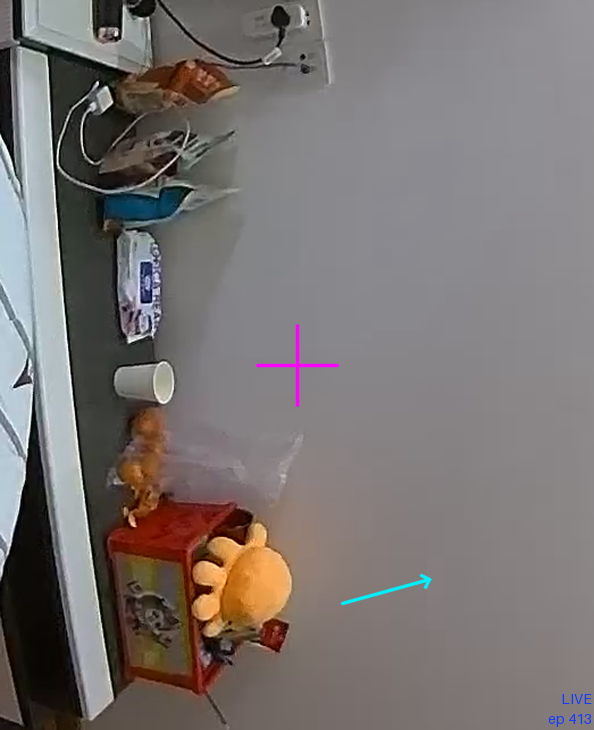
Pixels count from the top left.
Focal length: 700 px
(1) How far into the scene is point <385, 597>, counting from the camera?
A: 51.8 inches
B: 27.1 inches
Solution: A: 51.8 inches
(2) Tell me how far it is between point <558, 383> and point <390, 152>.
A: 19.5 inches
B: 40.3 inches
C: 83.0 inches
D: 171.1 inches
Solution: A: 19.5 inches
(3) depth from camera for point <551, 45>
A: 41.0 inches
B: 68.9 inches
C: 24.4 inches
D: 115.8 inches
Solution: A: 41.0 inches
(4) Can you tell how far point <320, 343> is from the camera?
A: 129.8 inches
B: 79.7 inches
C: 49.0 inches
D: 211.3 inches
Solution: C: 49.0 inches
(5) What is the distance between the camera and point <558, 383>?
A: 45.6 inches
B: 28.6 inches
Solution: A: 45.6 inches
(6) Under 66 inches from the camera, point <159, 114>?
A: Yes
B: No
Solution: A: Yes
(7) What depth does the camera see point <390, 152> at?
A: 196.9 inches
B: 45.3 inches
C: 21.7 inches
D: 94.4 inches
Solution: B: 45.3 inches
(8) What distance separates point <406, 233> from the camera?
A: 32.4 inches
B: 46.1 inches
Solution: B: 46.1 inches
